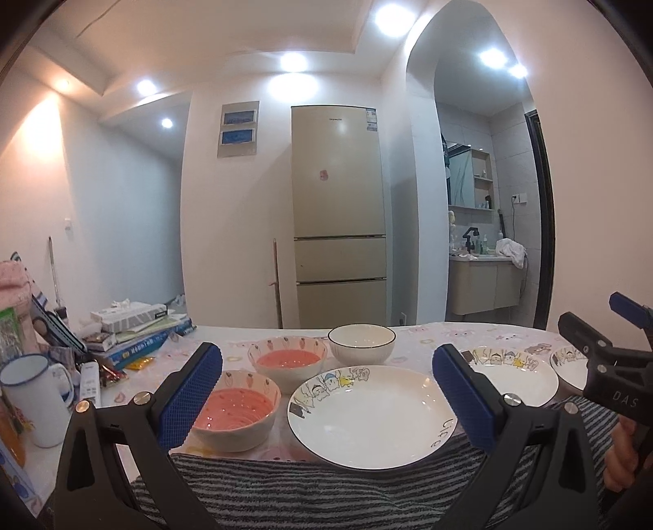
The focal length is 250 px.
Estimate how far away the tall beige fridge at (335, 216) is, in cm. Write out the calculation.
Real size ≈ 50.6 cm
Opposite edges: (294, 218), (384, 214)
Apparent size = sqrt((384 - 294)^2 + (218 - 214)^2) = 90 px
Depth = focal length * real size / apparent size = 250 * 50.6 / 90 = 140.6 cm
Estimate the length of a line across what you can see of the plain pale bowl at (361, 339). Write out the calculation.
Real size ≈ 10.1 cm
Opposite edges: (331, 345), (394, 343)
Apparent size = sqrt((394 - 331)^2 + (345 - 343)^2) = 63 px
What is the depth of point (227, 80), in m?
1.598
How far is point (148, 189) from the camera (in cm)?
270.3
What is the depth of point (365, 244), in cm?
139.0
